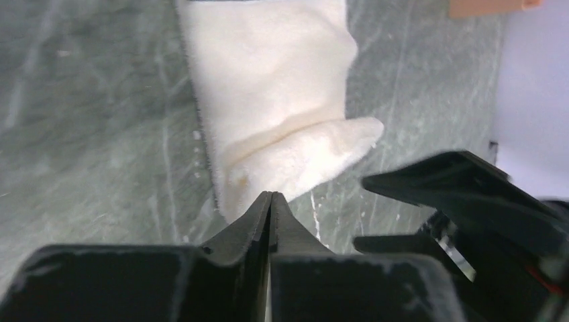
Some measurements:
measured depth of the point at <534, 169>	28.0 inches
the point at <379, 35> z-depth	12.8 inches
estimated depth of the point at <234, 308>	2.3 inches
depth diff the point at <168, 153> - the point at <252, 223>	4.1 inches
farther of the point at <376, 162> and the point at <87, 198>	the point at <376, 162>
